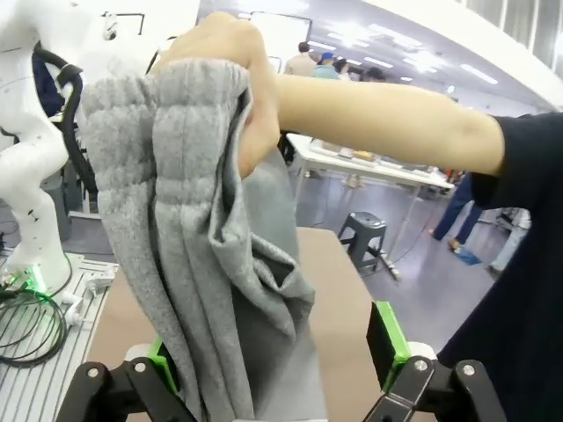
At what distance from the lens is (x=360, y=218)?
2.36 metres

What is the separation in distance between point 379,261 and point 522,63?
3767 millimetres

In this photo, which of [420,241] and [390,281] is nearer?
[390,281]

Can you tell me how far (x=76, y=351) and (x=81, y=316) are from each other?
0.303 feet

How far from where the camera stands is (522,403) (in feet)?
1.01

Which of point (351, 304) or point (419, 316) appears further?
point (419, 316)

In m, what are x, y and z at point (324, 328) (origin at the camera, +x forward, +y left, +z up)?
(0.610, -0.085, -0.217)

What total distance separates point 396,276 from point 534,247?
2160mm

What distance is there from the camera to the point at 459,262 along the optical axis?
2818mm

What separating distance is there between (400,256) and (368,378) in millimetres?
2403

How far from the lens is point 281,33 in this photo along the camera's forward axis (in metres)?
3.99

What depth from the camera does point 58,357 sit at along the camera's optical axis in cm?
51.5

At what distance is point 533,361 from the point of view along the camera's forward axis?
0.31 metres

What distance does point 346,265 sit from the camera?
2.760ft

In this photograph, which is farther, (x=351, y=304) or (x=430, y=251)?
(x=430, y=251)

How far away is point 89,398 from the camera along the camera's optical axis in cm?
6.9

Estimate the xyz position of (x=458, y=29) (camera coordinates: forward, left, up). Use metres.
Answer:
(3.235, -2.354, 2.535)

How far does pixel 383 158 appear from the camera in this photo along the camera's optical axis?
79.64 inches

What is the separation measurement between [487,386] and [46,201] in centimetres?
81.8

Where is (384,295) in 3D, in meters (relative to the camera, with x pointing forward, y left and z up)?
(2.170, -0.740, -0.545)

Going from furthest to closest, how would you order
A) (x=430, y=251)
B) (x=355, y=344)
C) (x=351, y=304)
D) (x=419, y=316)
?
(x=430, y=251) > (x=419, y=316) > (x=351, y=304) > (x=355, y=344)

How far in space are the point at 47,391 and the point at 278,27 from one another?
183.87 inches

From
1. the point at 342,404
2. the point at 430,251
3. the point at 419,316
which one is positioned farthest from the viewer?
the point at 430,251
